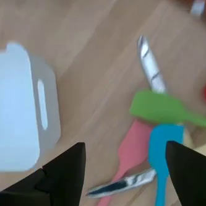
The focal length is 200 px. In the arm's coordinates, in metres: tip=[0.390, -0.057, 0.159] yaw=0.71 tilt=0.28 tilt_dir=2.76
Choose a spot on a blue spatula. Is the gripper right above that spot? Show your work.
Blue spatula: pixel (159, 161)
Spot straight below the gripper: (129, 115)
Gap right in the picture ≈ 0.037 m
Gap up in the picture ≈ -0.052 m
Picture right, in the arm's axes = (cos(yaw), sin(yaw)) = (cos(0.71), sin(0.71)) = (0.758, 0.652)
Picture up, in the arm's axes = (-sin(yaw), cos(yaw)) = (-0.652, 0.758)
Move = gap right × picture right + gap up × picture up = 0.037 × (0.758, 0.652) + (-0.052) × (-0.652, 0.758) = (0.062, -0.015) m
New position = tip + move = (0.390, -0.057) + (0.062, -0.015) = (0.452, -0.072) m
Distance to move = √(0.062² + (-0.015)²) = 0.064 m
Lined up (within 0.02 m)? 0.064 ≥ 0.02, so no
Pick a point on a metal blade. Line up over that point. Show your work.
Metal blade: pixel (119, 182)
Spot straight below the gripper: (129, 115)
Gap right in the picture ≈ -0.012 m
Gap up in the picture ≈ -0.092 m
Picture right, in the arm's axes = (cos(yaw), sin(yaw)) = (cos(0.71), sin(0.71)) = (0.758, 0.652)
Picture up, in the arm's axes = (-sin(yaw), cos(yaw)) = (-0.652, 0.758)
Move = gap right × picture right + gap up × picture up = -0.012 × (0.758, 0.652) + (-0.092) × (-0.652, 0.758) = (0.051, -0.078) m
New position = tip + move = (0.390, -0.057) + (0.051, -0.078) = (0.441, -0.135) m
Distance to move = √(0.051² + (-0.078)²) = 0.093 m
Lined up before the move (within 0.02 m)? 0.093 ≥ 0.02, so no
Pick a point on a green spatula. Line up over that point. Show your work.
Green spatula: pixel (197, 120)
Spot straight below the gripper: (129, 115)
Gap right in the picture ≈ 0.081 m
Gap up in the picture ≈ -0.004 m
Picture right, in the arm's axes = (cos(yaw), sin(yaw)) = (cos(0.71), sin(0.71)) = (0.758, 0.652)
Picture up, in the arm's axes = (-sin(yaw), cos(yaw)) = (-0.652, 0.758)
Move = gap right × picture right + gap up × picture up = 0.081 × (0.758, 0.652) + (-0.004) × (-0.652, 0.758) = (0.064, 0.050) m
New position = tip + move = (0.390, -0.057) + (0.064, 0.050) = (0.454, -0.007) m
Distance to move = √(0.064² + 0.050²) = 0.081 m
Lined up before the move (within 0.02 m)? 0.081 ≥ 0.02, so no
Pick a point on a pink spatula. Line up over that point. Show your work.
Pink spatula: pixel (127, 151)
Spot straight below the gripper: (129, 115)
Gap right in the picture ≈ -0.001 m
Gap up in the picture ≈ -0.049 m
Picture right, in the arm's axes = (cos(yaw), sin(yaw)) = (cos(0.71), sin(0.71)) = (0.758, 0.652)
Picture up, in the arm's axes = (-sin(yaw), cos(yaw)) = (-0.652, 0.758)
Move = gap right × picture right + gap up × picture up = -0.001 × (0.758, 0.652) + (-0.049) × (-0.652, 0.758) = (0.031, -0.038) m
New position = tip + move = (0.390, -0.057) + (0.031, -0.038) = (0.421, -0.095) m
Distance to move = √(0.031² + (-0.038)²) = 0.049 m
Lined up before the move (within 0.02 m)? 0.049 ≥ 0.02, so no
